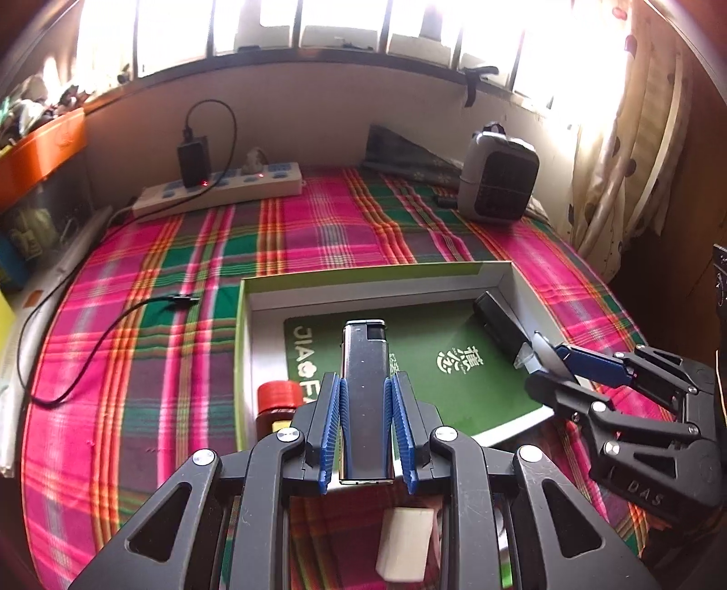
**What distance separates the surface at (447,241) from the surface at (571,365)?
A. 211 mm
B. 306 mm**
A

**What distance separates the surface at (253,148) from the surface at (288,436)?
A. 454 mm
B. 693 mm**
A

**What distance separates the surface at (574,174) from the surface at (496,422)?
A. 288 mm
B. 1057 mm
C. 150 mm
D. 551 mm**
D

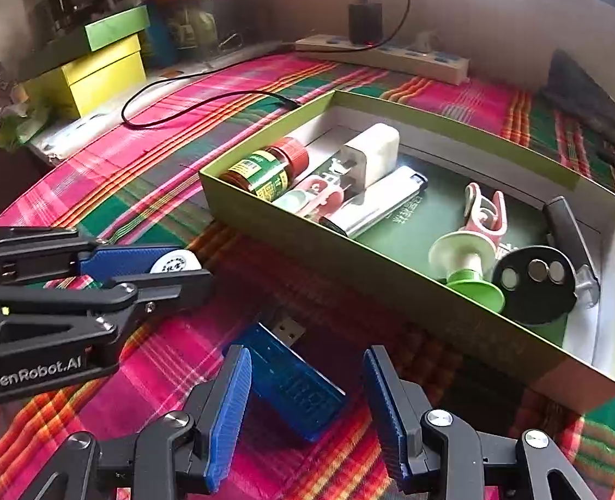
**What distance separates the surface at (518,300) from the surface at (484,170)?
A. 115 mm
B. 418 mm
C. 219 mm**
A

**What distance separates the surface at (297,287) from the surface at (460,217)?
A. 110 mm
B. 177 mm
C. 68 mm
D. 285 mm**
A

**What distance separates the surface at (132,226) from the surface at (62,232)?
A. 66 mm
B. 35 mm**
A

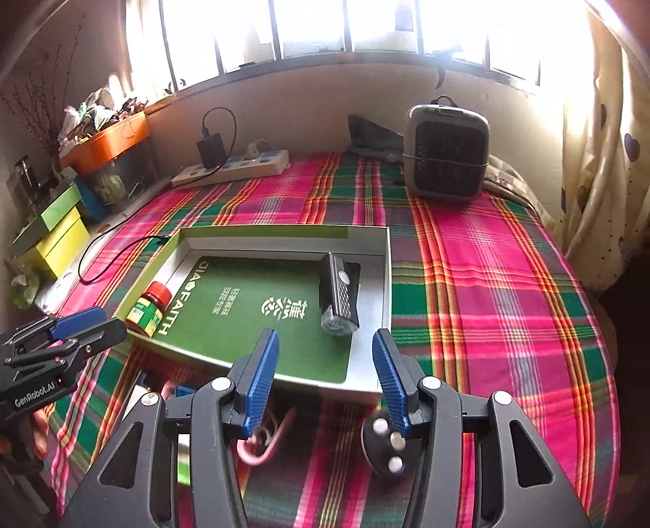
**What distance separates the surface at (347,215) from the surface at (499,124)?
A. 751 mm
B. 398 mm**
B

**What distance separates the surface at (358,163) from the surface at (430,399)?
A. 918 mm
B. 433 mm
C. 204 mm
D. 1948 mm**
B

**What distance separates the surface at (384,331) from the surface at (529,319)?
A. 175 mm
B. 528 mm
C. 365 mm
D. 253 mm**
A

